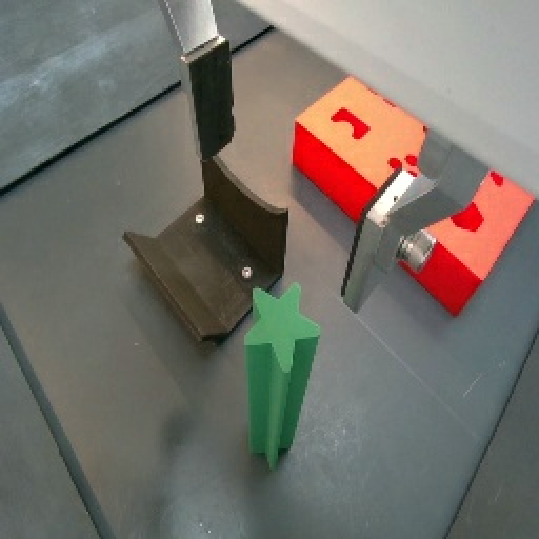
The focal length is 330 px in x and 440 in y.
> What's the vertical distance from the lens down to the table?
It's 0.284 m up.
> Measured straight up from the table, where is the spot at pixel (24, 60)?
Its height is 0.064 m.
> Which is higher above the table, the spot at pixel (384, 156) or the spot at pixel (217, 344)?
It's the spot at pixel (384, 156).
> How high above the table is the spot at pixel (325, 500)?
It's 0.000 m up.
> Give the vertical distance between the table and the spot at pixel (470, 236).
Its height is 0.050 m.
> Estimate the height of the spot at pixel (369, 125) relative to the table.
It's 0.049 m up.
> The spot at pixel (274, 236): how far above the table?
It's 0.043 m up.
